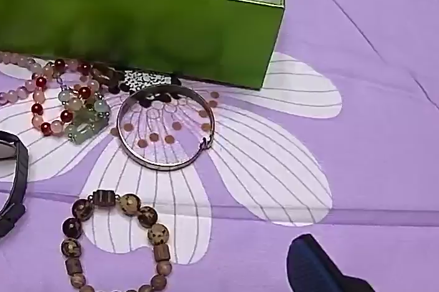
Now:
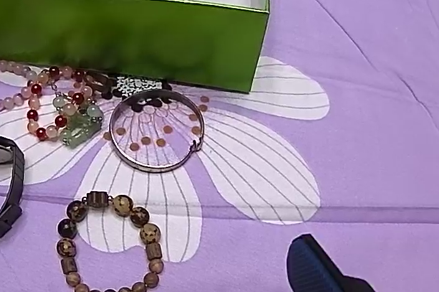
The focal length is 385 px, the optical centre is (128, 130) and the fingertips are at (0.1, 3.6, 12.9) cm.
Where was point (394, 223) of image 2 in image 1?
[405, 227]
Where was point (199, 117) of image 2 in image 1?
[209, 113]
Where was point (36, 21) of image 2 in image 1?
[40, 12]
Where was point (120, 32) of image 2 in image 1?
[127, 24]
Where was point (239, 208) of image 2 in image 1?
[249, 208]
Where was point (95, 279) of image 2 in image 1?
[101, 280]
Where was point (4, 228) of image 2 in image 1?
[6, 227]
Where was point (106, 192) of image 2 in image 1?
[113, 191]
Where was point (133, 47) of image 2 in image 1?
[140, 40]
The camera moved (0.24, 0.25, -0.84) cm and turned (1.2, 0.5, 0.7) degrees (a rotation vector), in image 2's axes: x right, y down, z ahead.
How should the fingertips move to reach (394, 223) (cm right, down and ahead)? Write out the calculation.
In image 1: (405, 227)
Lens distortion: too large to triangulate
Depth by eye ≈ 19.9 cm
Right of the camera ≈ 17.2 cm
Down from the camera ≈ 6.0 cm
Offset = (right, down, depth) − fingertips = (17.2, 6.0, 19.9) − (0.1, 3.6, 12.9) = (17.1, 2.4, 7.0) cm
Between the fingers? no
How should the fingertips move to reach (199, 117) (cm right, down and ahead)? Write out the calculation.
In image 1: (209, 113)
Lens distortion: small
With the camera's turn undone = (209, 113) rotated by (-1.2, -0.5, -0.7) degrees = (205, 120)
Shift in x = 205 − 199 = 6 px, too small to triangulate
Depth by eye ≈ 25.3 cm
Right of the camera = (x − centre x) × depth / focal length = (199 − 128) × 25.3 / 385 = 4.7 cm
Down from the camera = (y − centre y) × depth / focal length = (117 − 130) × 25.3 / 385 = -0.9 cm
Offset = (right, down, depth) − fingertips = (4.7, -0.9, 25.3) − (0.1, 3.6, 12.9) = (4.6, -4.5, 12.4) cm
Between the fingers? no
